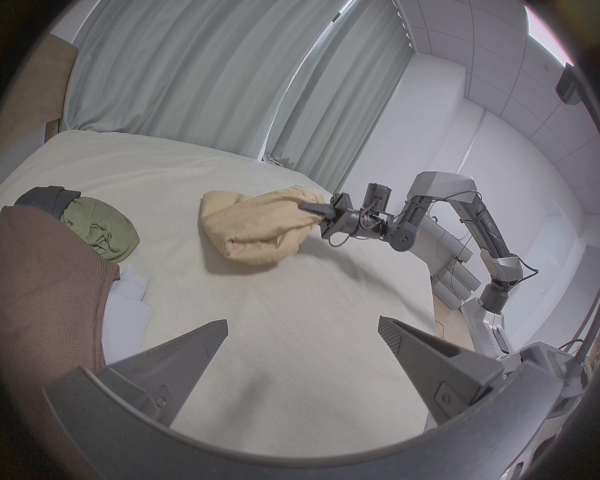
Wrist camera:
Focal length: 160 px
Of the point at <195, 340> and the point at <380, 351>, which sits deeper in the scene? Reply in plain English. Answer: The point at <380, 351>, I'd say.
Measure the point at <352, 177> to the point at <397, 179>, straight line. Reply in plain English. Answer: It comes to 24.2 inches.
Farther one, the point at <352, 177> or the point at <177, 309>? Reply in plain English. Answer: The point at <352, 177> is the farther one.
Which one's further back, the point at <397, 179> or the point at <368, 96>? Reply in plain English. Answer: Looks like the point at <397, 179>.
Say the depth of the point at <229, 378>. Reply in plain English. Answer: Estimated at 4.7 inches.
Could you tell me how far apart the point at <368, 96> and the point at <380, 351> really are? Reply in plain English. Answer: Best guess: 89.2 inches.
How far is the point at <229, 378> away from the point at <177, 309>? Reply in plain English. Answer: Just about 3.7 inches.
